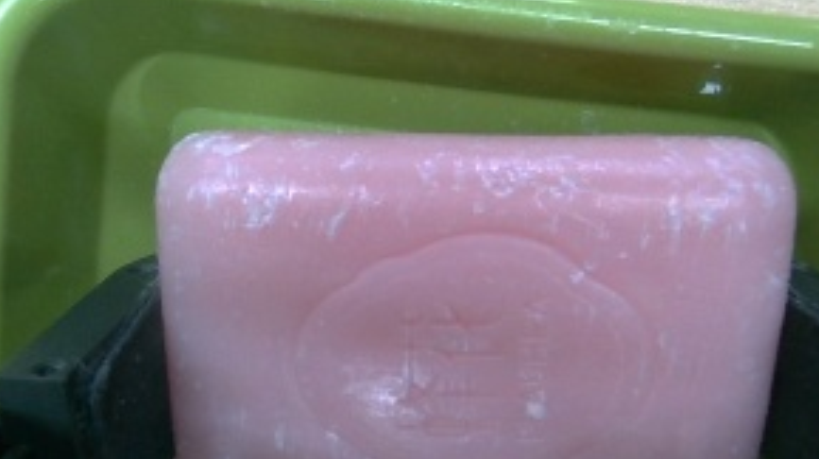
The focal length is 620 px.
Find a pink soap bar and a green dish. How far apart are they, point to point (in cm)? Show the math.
Pink soap bar: at (474, 310), depth ≈ 6.8 cm
Green dish: at (148, 41), depth ≈ 9.2 cm
Difference in the image plane ≈ 6.1 cm
Depth difference = 9.2 - 6.8 = 2.4 cm
Total distance = √(difference in the image plane² + depth difference²) = √(6.1² + 2.4²) = 6.6 cm
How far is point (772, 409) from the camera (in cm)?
8.1
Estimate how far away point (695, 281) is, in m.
0.07
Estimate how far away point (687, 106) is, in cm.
9.9
